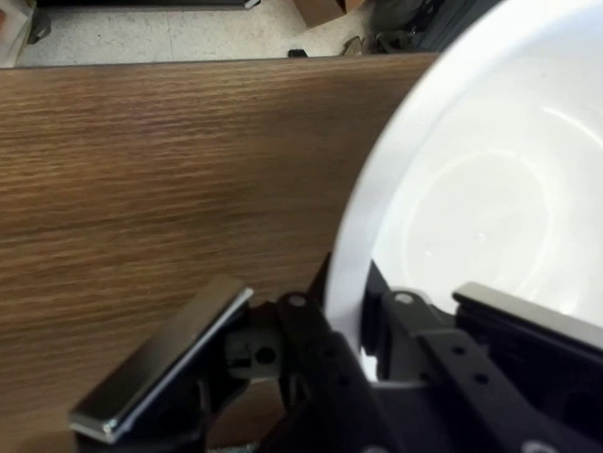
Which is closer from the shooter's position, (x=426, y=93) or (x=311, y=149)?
(x=426, y=93)

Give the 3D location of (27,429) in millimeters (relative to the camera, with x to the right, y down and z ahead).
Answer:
(-128, 95, 207)

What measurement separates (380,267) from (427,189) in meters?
0.037

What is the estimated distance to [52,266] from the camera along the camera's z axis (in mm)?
194

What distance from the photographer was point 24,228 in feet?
0.610

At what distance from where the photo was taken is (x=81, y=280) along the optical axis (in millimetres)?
200

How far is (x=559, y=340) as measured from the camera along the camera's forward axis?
0.368 ft

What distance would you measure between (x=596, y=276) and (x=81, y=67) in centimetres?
23.2

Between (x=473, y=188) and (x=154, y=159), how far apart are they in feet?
0.443

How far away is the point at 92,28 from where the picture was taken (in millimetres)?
785

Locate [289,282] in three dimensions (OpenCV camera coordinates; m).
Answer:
(-0.006, 0.029, 0.238)

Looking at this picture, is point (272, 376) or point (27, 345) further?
point (27, 345)

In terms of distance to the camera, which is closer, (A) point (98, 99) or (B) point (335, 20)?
(A) point (98, 99)

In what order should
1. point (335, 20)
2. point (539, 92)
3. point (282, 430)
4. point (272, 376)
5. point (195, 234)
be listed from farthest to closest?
point (335, 20), point (195, 234), point (539, 92), point (272, 376), point (282, 430)

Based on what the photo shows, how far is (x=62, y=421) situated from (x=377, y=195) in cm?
18.8

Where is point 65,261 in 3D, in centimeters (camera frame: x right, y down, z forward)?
(-10.3, 1.5, 19.5)

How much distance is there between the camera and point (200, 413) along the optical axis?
0.292 feet

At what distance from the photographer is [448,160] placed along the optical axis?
0.608ft

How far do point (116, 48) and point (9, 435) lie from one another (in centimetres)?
75.8

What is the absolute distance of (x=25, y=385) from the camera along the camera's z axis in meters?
0.202

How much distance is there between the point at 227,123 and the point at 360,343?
0.136 m

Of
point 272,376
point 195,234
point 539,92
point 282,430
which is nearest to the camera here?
point 282,430

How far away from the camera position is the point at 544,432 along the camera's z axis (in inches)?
3.01
